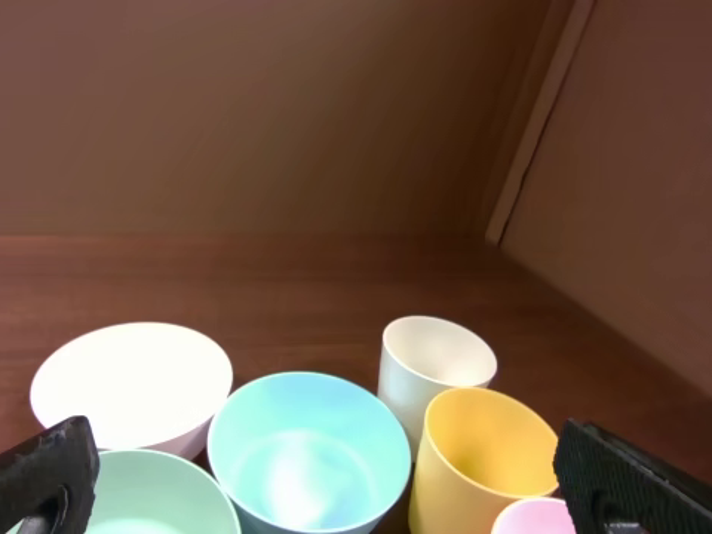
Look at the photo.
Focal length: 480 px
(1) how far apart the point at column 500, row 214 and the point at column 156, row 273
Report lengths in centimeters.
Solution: Close to 51.8 cm.
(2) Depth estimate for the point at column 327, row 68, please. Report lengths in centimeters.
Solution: Roughly 58.4 cm.
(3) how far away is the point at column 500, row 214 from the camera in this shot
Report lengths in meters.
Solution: That's 0.766 m.
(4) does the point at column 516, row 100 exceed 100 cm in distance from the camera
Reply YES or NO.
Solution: NO
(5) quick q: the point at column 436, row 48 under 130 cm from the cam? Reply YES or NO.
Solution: YES
